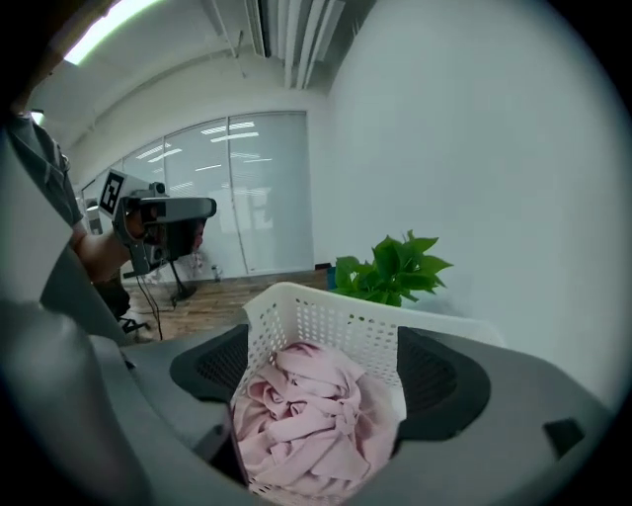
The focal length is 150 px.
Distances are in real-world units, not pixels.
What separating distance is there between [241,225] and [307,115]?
71.48 inches

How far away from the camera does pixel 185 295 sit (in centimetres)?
171.0

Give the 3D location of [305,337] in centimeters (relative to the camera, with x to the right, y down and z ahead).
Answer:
(-2.7, 17.2, 28.3)

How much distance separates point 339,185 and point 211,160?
5.912 feet

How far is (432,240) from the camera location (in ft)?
0.922

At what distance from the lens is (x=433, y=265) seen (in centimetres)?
29.1

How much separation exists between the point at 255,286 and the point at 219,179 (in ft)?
5.298

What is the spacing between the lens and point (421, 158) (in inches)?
19.82

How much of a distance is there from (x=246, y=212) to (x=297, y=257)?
1021 mm

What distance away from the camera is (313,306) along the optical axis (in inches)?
9.73

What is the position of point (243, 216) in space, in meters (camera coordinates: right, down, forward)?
(-1.079, -0.530, 1.972)

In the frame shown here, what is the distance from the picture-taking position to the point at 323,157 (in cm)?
181.1

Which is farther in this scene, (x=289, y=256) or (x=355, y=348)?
(x=289, y=256)

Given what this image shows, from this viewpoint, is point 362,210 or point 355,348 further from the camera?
point 362,210

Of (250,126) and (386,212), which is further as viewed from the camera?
(250,126)

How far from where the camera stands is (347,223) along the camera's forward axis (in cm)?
147.3

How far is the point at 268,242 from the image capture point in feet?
7.116

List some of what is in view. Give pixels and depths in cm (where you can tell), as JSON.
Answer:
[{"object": "basket", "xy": [326, 303], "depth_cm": 23.4}, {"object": "pink laundry", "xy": [311, 415]}]
